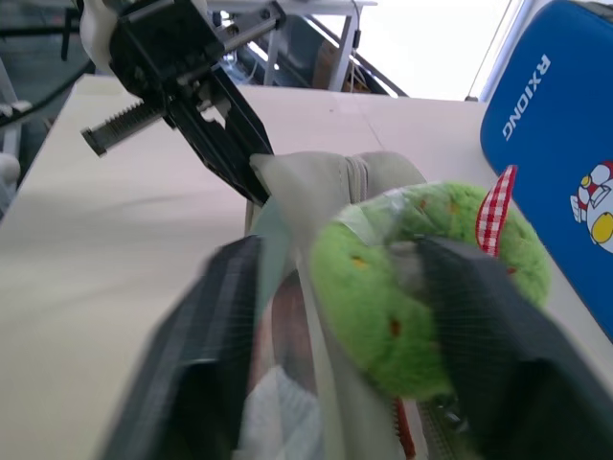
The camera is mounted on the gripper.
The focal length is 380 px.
proximity winner the keychain at pixel (x=383, y=278) vs the surface at (x=130, y=120): The keychain at pixel (x=383, y=278).
camera-nearest of the surface at (x=576, y=50) and the surface at (x=234, y=127): The surface at (x=234, y=127).
camera depth of the surface at (x=94, y=250): 0.299 meters.
the surface at (x=123, y=23) distance from lens: 0.164 meters.
lens-to-surface at (x=95, y=34) distance: 0.177 meters.
